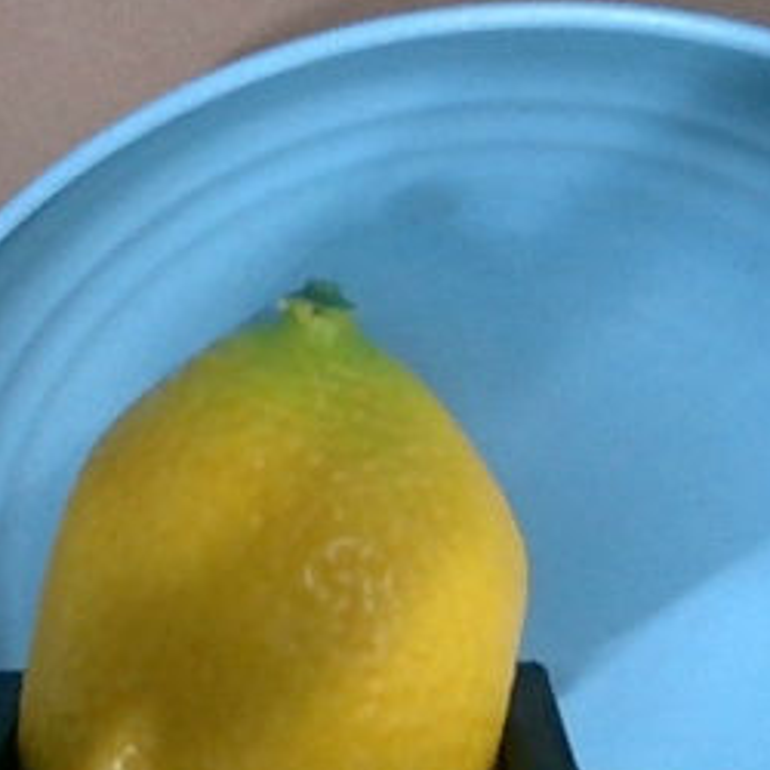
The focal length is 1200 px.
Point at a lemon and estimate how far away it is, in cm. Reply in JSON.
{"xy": [281, 611], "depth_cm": 12.3}
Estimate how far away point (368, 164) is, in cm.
16.0
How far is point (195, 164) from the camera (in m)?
0.16
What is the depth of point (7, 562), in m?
0.18
